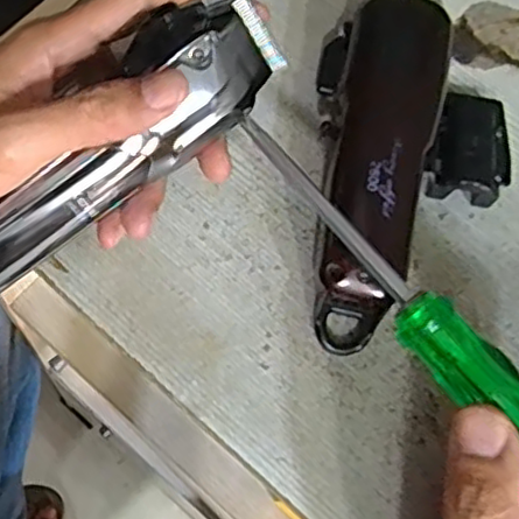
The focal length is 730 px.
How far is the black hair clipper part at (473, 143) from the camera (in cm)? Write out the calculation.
Edge pixels: (470, 94), (471, 204)
Physical size ≈ 5.2 cm
Size in the image = √((471 - 470)² + (204 - 94)²) = 110 px
Depth = focal length × physical size / size in the image = 730 × 5.2 / 110 = 34.5 cm
